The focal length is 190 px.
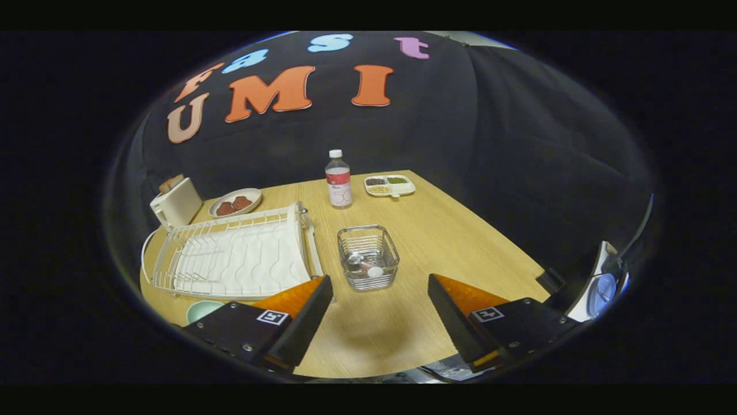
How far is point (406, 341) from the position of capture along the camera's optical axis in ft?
0.646

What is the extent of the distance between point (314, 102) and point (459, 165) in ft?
2.513

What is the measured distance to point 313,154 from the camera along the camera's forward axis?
0.712 meters

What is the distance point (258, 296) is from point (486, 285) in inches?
14.86

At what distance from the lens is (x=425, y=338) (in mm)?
200

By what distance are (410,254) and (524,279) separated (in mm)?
258

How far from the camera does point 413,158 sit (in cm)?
83.2

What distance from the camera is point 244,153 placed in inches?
23.97

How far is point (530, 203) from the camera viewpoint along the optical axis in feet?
2.045

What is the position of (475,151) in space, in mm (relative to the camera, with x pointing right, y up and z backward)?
(506, 359, -790)

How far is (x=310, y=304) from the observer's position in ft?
0.315

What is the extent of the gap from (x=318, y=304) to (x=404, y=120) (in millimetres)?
822

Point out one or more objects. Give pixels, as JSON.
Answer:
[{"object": "clear bottle", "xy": [339, 185]}, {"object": "white toaster", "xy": [175, 202]}, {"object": "spoon", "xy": [364, 265]}, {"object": "white wire dish rack", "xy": [236, 257]}, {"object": "pale green plate", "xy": [202, 310]}, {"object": "small metal wire basket", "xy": [368, 242]}]

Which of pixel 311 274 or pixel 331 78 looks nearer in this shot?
pixel 311 274

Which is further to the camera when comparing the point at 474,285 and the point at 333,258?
the point at 333,258

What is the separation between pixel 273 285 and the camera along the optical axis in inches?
10.32

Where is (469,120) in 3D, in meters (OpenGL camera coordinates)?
(0.462, 0.521, -0.711)

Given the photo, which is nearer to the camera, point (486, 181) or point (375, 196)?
point (375, 196)
